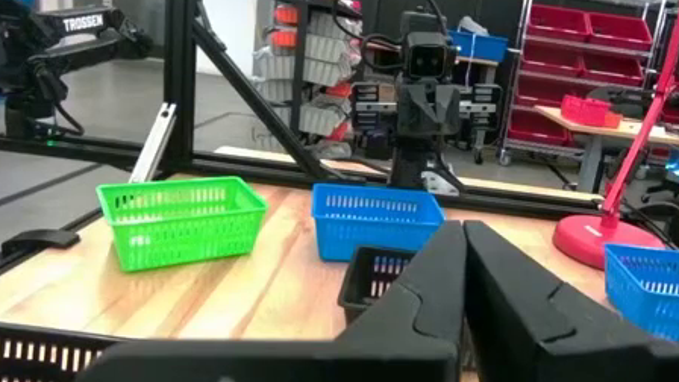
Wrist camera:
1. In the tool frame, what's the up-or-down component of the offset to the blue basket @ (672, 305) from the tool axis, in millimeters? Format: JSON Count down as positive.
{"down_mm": 232}
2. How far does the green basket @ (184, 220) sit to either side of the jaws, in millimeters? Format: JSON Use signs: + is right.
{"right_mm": -234}
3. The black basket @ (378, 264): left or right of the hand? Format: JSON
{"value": "left"}
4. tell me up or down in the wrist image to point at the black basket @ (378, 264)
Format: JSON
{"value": "down"}
